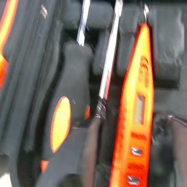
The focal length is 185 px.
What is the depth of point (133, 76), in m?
0.108
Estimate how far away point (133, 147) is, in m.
0.097
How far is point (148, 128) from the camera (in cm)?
10.4
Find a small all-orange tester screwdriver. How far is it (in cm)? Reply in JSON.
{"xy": [134, 117], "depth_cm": 10.1}
